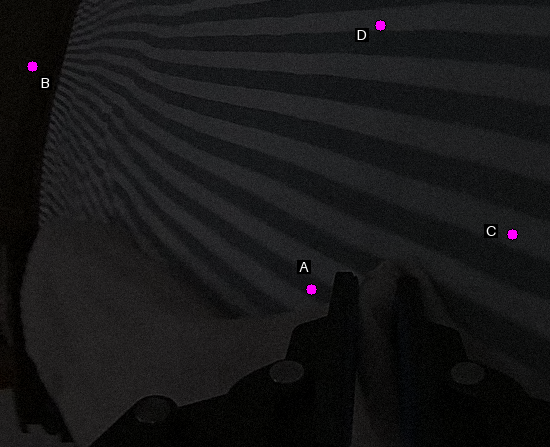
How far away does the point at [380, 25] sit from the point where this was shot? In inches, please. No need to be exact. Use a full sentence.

The point at [380, 25] appears at a camera distance of 5 inches.

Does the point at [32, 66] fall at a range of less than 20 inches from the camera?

no

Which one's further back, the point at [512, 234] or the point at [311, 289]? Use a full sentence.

In this photo, of the point at [512, 234] and the point at [311, 289], the more distant one is the point at [311, 289].

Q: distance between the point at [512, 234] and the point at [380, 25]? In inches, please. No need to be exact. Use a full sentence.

The point at [380, 25] lies at a distance from the point at [512, 234] of about 3 inches.

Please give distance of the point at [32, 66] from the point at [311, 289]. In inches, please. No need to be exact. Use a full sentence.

The segment joining the point at [32, 66] and the point at [311, 289] has a length of 40 inches.

